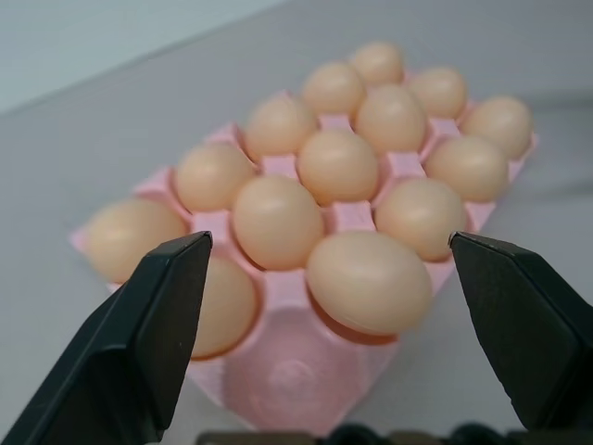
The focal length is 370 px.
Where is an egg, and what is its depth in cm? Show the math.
Location: (367, 280)
Edges: (311, 253), (426, 311)
Size in pixels = √((426 − 311)² + (311 − 253)²) = 129 px
Physical size ≈ 4.9 cm
Distance = focal length × physical size / size in pixels = 370 × 4.9 / 129 = 14.1 cm
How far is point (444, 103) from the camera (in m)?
0.22
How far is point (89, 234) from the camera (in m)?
0.15
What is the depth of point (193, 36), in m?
0.33
